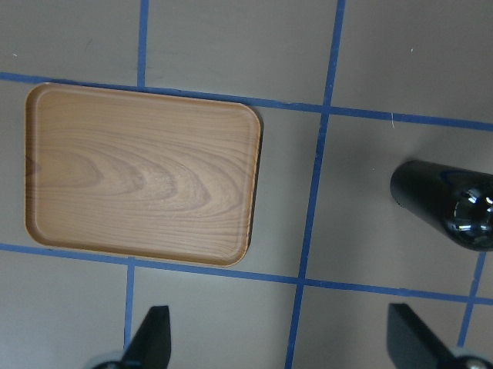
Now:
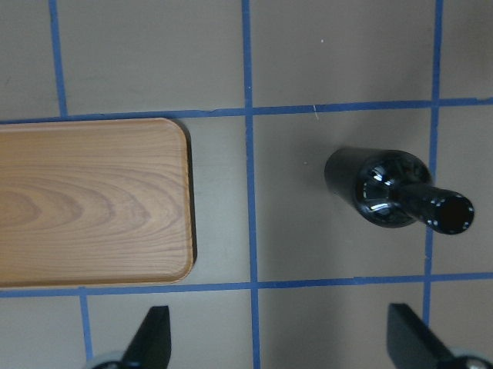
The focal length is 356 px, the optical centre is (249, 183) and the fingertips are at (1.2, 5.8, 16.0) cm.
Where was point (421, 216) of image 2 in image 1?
out of view
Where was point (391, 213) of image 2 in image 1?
[478, 236]
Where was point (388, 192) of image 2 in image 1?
[489, 218]
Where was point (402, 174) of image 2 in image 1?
out of view
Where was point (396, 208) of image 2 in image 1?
[484, 232]
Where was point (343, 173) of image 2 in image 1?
[422, 187]
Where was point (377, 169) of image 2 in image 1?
[472, 192]
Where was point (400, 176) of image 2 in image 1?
out of view
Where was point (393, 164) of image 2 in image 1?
[489, 189]
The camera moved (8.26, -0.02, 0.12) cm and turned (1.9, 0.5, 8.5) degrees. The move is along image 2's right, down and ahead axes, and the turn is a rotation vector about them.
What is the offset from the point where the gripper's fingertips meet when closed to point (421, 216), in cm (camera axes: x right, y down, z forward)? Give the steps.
In image 1: out of view, so can't triangulate
Depth by eye ~ 24.8 cm
Right of the camera = (x - centre x) * depth / focal length = (421 - 249) * 24.8 / 356 = 12.0 cm
Down from the camera = (y - centre y) * depth / focal length = (216 - 183) * 24.8 / 356 = 2.3 cm
Offset = (right, down, depth) - fingertips = (12.0, 2.3, 24.8) - (1.2, 5.8, 16.0) = (10.8, -3.5, 8.8) cm
Between the fingers? no
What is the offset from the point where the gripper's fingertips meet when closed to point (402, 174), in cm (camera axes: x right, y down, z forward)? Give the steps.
In image 1: out of view, so can't triangulate
Depth by eye ~ 30.9 cm
Right of the camera = (x - centre x) * depth / focal length = (402 - 249) * 30.9 / 356 = 13.3 cm
Down from the camera = (y - centre y) * depth / focal length = (174 - 183) * 30.9 / 356 = -0.8 cm
Offset = (right, down, depth) - fingertips = (13.3, -0.8, 30.9) - (1.2, 5.8, 16.0) = (12.1, -6.6, 14.9) cm
Between the fingers? no
